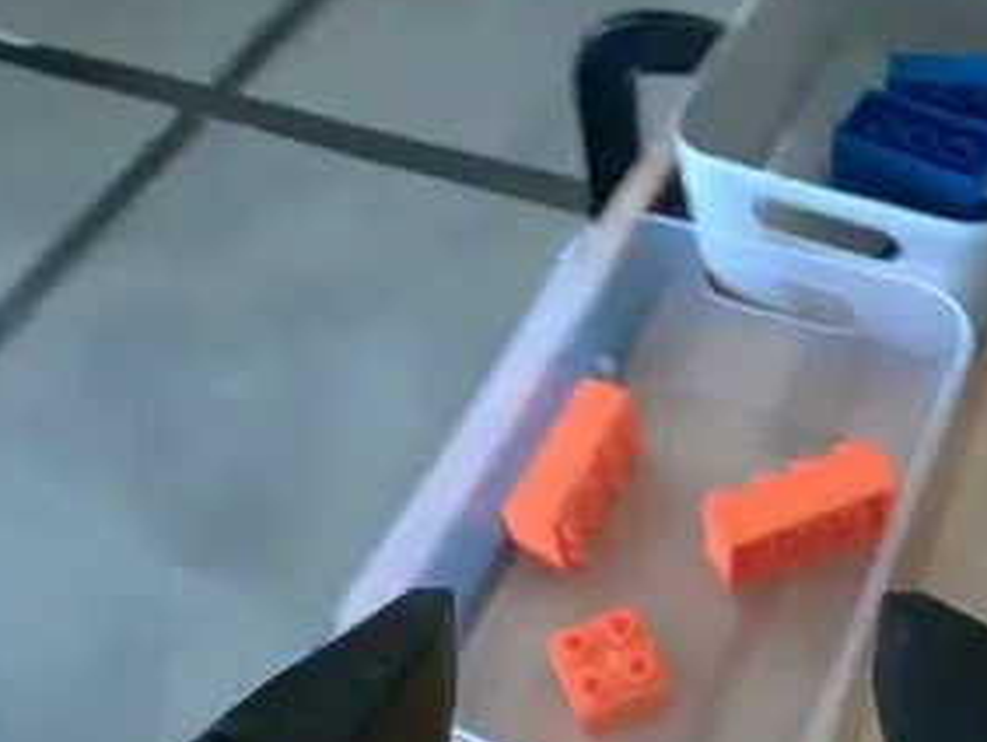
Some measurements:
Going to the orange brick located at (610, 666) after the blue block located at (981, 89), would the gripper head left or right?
left
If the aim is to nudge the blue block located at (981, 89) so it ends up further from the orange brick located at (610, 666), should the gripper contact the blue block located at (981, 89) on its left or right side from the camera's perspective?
left
